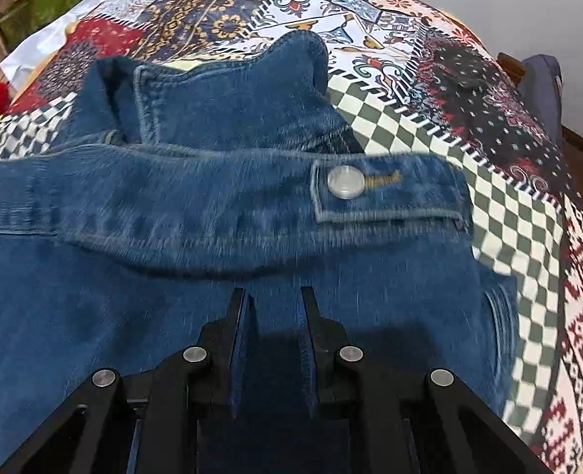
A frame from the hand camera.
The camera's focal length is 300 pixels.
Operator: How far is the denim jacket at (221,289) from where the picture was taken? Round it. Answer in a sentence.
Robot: Its depth is about 0.13 m.
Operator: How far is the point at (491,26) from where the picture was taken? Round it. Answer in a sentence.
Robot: Its depth is about 0.81 m.
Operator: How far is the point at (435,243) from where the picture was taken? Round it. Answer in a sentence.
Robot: Its depth is about 0.14 m.
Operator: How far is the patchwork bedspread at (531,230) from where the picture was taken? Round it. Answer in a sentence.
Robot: Its depth is about 0.18 m.
